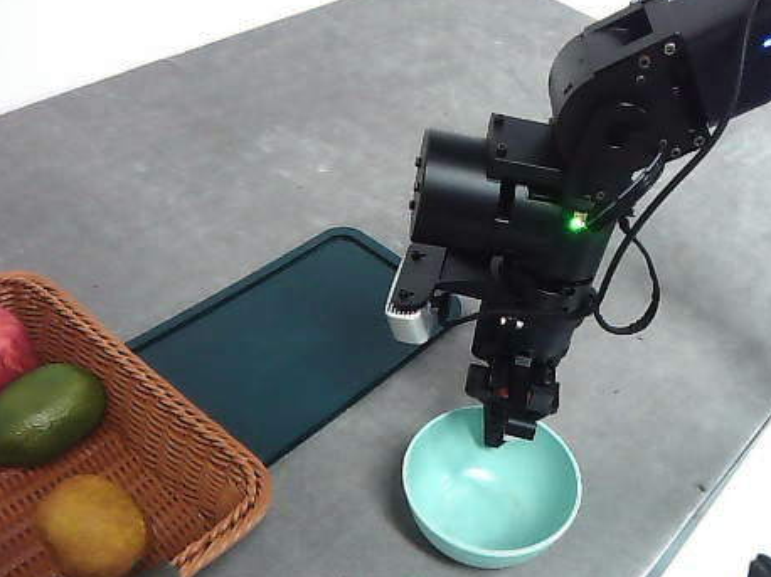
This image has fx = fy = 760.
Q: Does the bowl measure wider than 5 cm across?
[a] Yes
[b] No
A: a
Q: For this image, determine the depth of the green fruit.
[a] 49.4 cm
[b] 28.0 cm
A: a
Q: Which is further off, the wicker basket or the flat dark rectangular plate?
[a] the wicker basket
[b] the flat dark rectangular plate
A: b
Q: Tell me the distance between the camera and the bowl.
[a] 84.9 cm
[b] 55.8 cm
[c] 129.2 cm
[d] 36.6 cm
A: b
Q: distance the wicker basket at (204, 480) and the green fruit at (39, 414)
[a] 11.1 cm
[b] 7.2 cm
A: a
